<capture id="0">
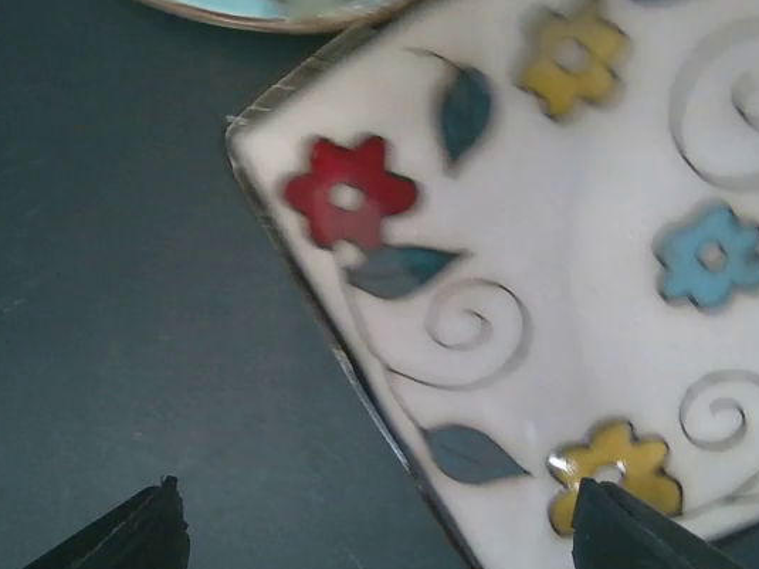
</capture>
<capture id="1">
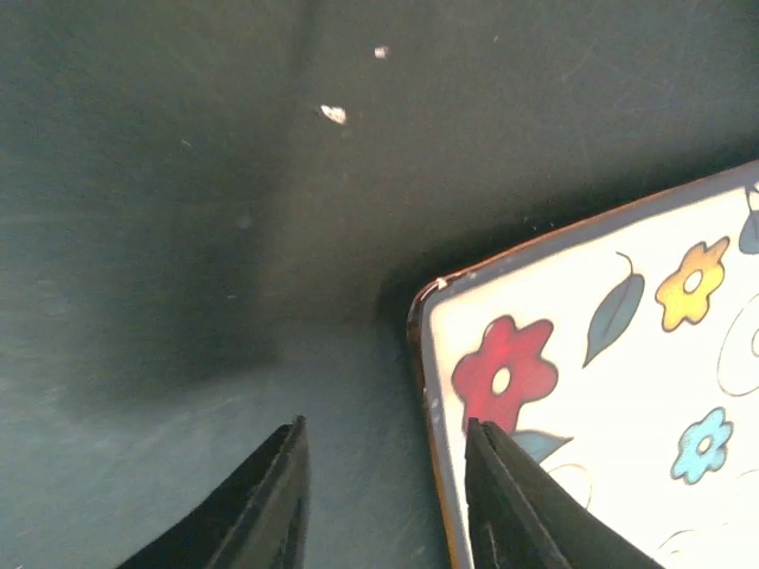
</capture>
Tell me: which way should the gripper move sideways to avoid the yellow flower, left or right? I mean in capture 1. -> Left
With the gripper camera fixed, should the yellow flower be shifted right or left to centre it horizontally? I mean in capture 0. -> Left
